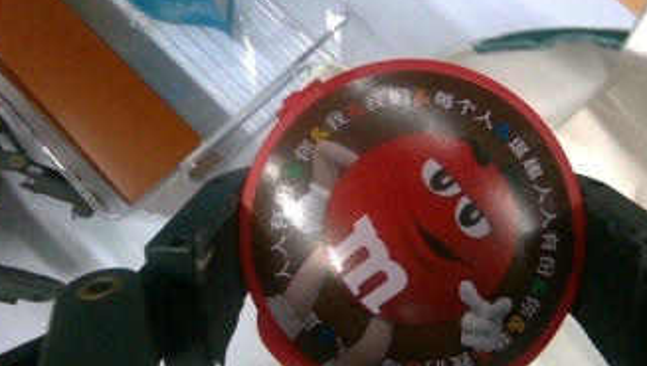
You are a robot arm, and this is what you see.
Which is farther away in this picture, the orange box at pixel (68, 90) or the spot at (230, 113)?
the spot at (230, 113)

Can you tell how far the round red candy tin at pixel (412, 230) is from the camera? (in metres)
0.082 metres

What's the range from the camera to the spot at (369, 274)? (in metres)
0.083 metres

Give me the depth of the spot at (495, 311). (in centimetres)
8.0 centimetres

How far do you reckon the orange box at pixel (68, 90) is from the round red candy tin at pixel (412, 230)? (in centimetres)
21.5 centimetres

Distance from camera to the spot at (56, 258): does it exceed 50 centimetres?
no

